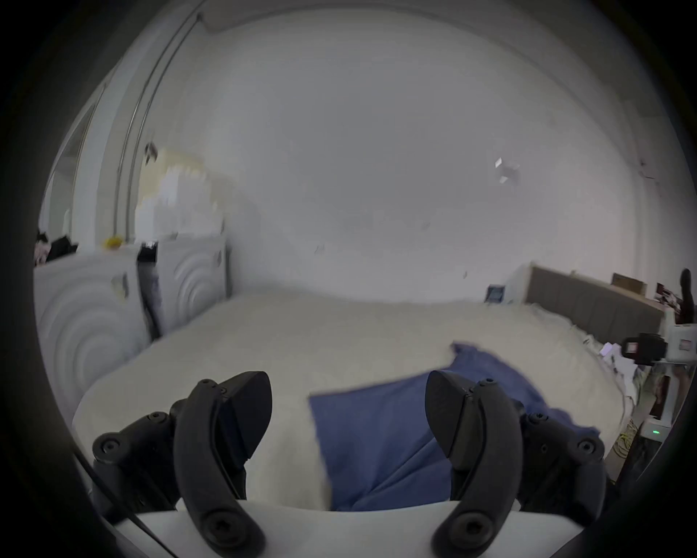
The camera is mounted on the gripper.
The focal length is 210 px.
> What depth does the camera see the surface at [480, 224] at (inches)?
About 46.6 in.
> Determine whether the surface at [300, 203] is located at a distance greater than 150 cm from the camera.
no
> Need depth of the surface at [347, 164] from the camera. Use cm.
I'd estimate 111.9 cm.
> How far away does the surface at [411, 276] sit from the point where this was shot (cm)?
Depth: 126.5 cm.
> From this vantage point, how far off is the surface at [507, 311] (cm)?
About 103.2 cm.
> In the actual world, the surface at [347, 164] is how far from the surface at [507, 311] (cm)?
About 134.1 cm.
